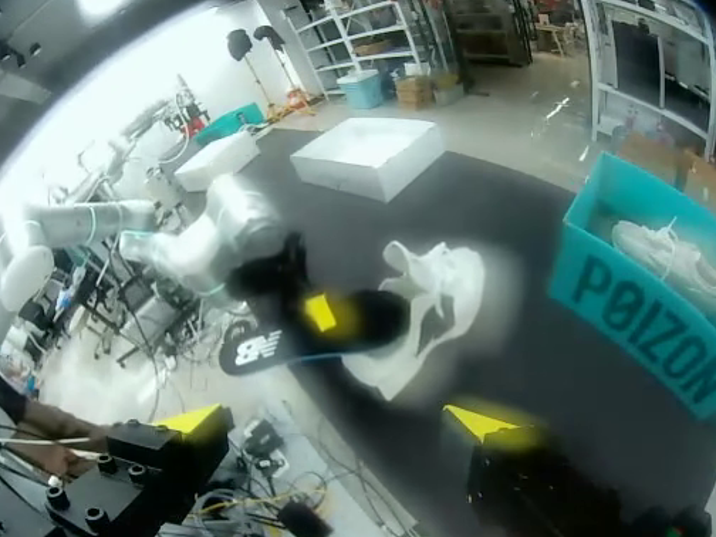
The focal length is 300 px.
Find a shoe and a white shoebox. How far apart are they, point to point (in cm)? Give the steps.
Shoe: pixel (442, 283), depth ≈ 42.3 cm
White shoebox: pixel (367, 156), depth ≈ 70.5 cm
Difference across the image ≈ 35.1 cm
Depth difference = 70.5 - 42.3 = 28.2 cm
Total distance = √(difference across the image² + depth difference²) = √(35.1² + 28.2²) = 45.0 cm
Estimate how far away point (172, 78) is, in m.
1.199
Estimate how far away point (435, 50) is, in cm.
242.3
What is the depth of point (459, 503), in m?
0.298
